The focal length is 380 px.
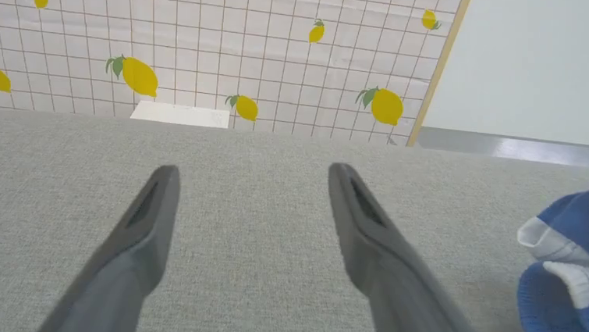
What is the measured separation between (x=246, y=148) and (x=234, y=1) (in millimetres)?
532

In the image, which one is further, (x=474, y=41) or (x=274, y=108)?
(x=474, y=41)

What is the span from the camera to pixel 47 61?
0.80m

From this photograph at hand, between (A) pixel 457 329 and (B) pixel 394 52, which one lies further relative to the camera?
(B) pixel 394 52

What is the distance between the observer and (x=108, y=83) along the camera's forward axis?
853 millimetres

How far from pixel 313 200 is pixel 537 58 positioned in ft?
3.55

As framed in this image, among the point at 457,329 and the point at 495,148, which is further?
the point at 495,148

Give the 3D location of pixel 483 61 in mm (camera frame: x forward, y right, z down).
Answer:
(1111, 512, -290)

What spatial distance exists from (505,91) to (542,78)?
0.10 m

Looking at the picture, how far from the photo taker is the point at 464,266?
289 millimetres

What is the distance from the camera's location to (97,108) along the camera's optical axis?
883 mm

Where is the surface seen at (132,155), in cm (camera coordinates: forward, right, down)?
(32.9, -14.8, -1.0)

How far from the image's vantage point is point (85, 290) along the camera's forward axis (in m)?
0.07

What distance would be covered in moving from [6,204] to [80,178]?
55 mm

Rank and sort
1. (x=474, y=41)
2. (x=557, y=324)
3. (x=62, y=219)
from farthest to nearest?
(x=474, y=41) → (x=62, y=219) → (x=557, y=324)

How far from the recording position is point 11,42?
2.518 ft

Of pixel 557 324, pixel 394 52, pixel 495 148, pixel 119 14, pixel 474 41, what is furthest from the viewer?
pixel 495 148

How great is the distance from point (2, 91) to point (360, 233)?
3.471ft

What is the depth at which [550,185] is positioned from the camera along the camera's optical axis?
430mm

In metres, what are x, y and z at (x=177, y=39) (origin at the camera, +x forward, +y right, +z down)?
(0.815, -0.262, -0.285)

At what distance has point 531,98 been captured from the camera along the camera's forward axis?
3.917 ft

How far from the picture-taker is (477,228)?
0.33 m

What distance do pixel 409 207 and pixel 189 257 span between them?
0.621 feet
